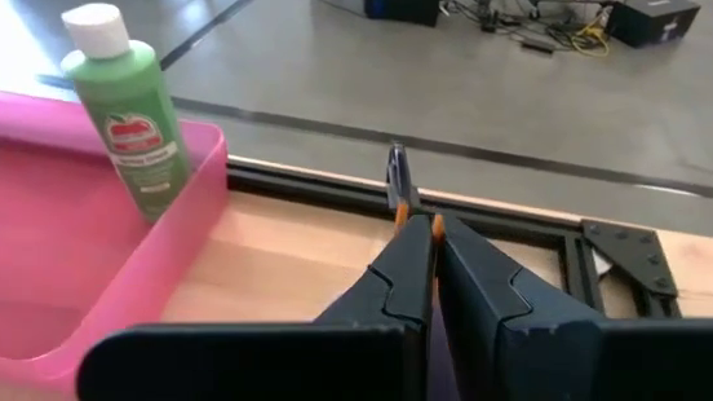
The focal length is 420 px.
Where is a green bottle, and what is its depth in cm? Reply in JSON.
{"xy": [127, 117], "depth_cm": 26.1}
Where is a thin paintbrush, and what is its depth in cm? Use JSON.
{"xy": [397, 181], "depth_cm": 34.7}
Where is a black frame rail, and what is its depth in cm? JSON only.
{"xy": [505, 223], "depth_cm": 34.4}
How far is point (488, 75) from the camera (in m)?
2.232
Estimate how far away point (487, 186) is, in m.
1.614
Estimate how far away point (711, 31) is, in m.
2.884
